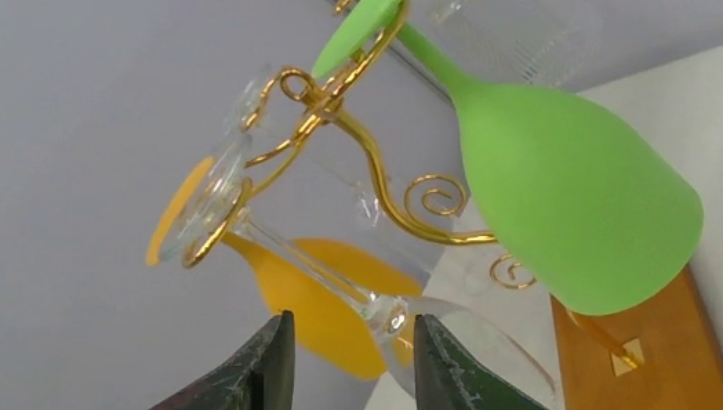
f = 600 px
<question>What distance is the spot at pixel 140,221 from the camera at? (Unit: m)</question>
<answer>0.692m.</answer>
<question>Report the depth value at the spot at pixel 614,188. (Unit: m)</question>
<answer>0.241m.</answer>
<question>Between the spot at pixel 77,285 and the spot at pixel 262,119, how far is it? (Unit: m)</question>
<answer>0.363m.</answer>
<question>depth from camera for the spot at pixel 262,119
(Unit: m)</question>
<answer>0.433m.</answer>
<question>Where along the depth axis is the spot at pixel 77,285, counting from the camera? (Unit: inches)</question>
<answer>25.9in.</answer>
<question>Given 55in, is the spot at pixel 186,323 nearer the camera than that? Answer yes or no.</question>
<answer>Yes.</answer>
